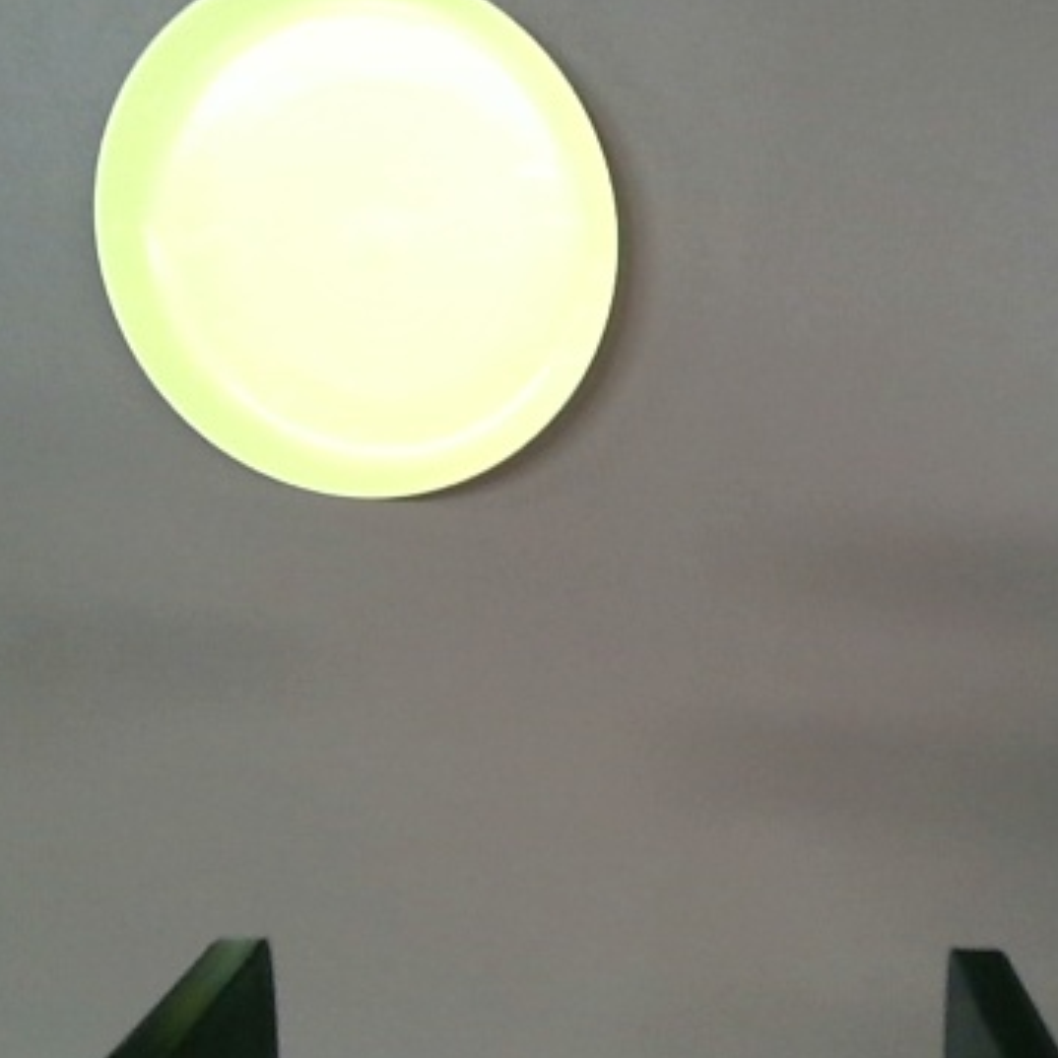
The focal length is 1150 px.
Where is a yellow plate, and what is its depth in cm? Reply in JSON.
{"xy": [359, 223], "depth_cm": 41.6}
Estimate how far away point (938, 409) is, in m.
0.433
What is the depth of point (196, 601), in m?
0.454
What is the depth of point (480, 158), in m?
0.409
